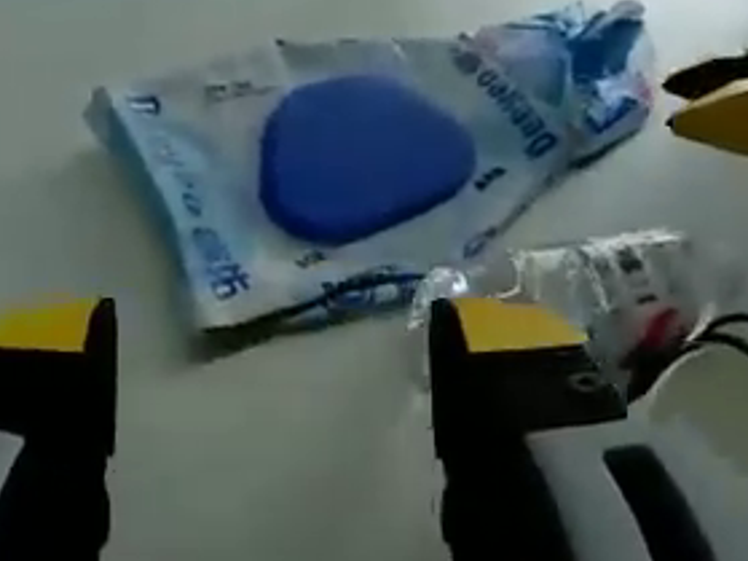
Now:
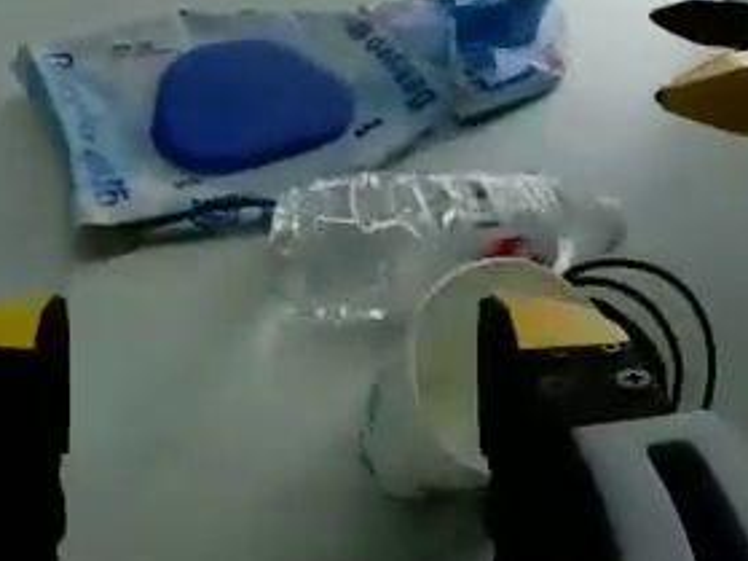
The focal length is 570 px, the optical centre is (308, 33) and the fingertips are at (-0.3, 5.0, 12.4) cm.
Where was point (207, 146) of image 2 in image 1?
[325, 209]
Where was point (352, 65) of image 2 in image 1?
[465, 104]
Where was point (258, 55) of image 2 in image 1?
[368, 94]
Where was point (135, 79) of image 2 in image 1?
[235, 127]
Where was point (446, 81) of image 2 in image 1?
[564, 123]
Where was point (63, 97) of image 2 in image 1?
[156, 157]
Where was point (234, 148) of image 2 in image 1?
[355, 211]
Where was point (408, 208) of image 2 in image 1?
[579, 289]
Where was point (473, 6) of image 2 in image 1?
[581, 38]
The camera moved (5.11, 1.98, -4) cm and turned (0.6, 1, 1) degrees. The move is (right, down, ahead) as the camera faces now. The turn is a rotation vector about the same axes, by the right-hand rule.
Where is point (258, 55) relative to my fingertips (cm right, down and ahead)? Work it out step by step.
In image 1: (368, 94)
Lens distortion: small
Without the rotation = (368, 94) rotated by (-0.6, -1, -1) degrees = (359, 99)
Shift in x = 359 - 258 = 101 px
Pixels from centre = 359 - 308 = 51 px
Depth = (focal length × move right - pixels from centre × move ahead) / shift = (570 × 5.11 - 51 × (-4)) / 101 = (2912.7 - (-204)) / 101 = 3116.7 / 101 = 30.9 cm
Right of the camera = (x - centre x) × depth / focal length = (258 - 308) × 30.9 / 570 = -2.7 cm
Down from the camera = (y - centre y) × depth / focal length = (55 - 33) × 30.9 / 570 = 1.2 cm
From the fingertips = (right, down, depth) - fingertips = (-2.7, 1.2, 30.9) - (-0.3, 5.0, 12.4) = (-2.4, -3.8, 18.5) cm
Between the fingers? no
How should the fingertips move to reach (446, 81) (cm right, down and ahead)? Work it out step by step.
In image 1: (564, 123)
Lens distortion: too large to triangulate
Depth ≈ 32.7 cm
Right of the camera ≈ 8.1 cm
Down from the camera ≈ 2.8 cm
From the fingertips = (right, down, depth) - fingertips = (8.1, 2.8, 32.7) - (-0.3, 5.0, 12.4) = (8.4, -2.2, 20.3) cm
Between the fingers? no
